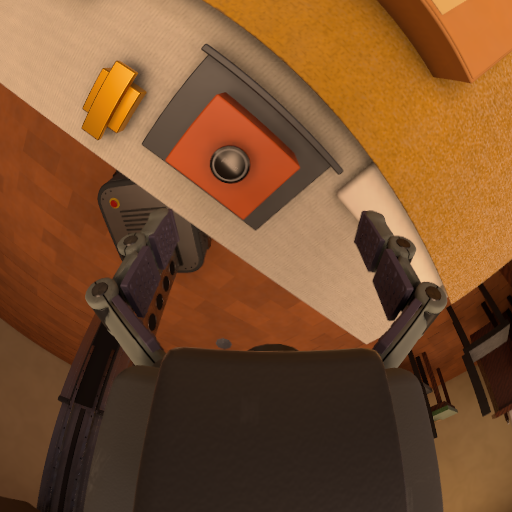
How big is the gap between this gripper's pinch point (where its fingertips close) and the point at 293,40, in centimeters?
17.3

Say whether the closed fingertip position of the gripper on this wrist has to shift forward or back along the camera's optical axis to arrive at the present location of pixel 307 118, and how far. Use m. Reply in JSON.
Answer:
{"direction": "forward", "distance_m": 0.092}

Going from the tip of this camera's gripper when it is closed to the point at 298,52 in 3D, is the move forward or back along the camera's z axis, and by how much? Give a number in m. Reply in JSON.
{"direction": "forward", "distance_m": 0.025}

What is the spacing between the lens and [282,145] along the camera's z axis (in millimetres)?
221

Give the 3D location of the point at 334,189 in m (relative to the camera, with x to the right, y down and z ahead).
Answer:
(0.096, -0.081, 0.284)

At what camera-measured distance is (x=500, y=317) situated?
3.872 ft

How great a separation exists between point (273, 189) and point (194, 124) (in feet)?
0.311

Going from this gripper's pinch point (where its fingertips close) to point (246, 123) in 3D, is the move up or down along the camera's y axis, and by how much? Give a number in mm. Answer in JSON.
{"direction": "up", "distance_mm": 93}

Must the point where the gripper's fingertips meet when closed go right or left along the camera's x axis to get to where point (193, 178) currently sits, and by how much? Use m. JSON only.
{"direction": "left", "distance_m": 0.066}

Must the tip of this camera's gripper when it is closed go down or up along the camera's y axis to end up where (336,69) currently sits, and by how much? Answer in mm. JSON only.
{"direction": "up", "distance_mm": 151}

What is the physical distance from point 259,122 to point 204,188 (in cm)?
8.5

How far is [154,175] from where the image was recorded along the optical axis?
0.905 ft

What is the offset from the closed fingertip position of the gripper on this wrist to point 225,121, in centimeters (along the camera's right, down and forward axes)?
(-3.2, -9.5, 4.8)

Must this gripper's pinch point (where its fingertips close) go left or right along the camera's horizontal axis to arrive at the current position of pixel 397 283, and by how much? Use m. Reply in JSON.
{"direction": "right", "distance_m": 0.052}

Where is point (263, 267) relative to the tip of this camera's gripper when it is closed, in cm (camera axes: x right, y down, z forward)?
(0.5, 3.6, 23.0)

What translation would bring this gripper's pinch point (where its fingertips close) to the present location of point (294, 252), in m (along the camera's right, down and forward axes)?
(0.048, 0.014, 0.210)

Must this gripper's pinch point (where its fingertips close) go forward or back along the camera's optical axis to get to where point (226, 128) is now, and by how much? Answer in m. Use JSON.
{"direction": "forward", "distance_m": 0.053}

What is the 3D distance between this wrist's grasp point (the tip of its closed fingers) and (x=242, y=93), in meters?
0.161

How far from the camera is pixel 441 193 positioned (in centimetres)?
24.2

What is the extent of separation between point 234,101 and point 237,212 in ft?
0.365
